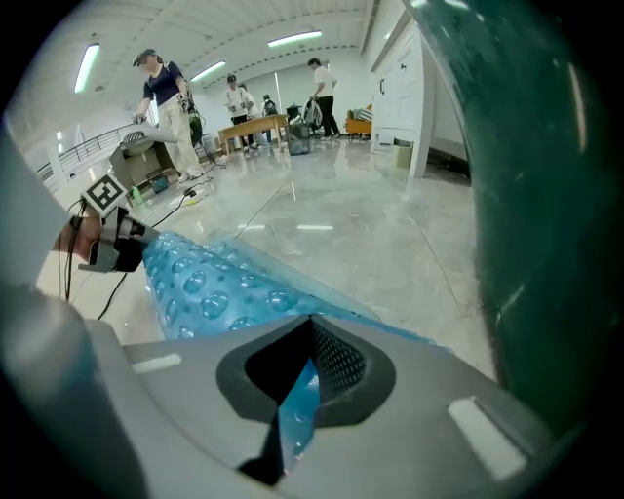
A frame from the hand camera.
the surface at (381, 221) range from camera: 29.2 cm
distance the surface at (327, 184) to the surface at (351, 228): 28.0 cm
depth at the surface at (351, 228): 28.1 cm
estimated depth of the surface at (327, 184): 49.7 cm
camera-to-surface at (345, 294) distance: 17.2 cm
the surface at (195, 213) depth from viewpoint: 44.3 cm
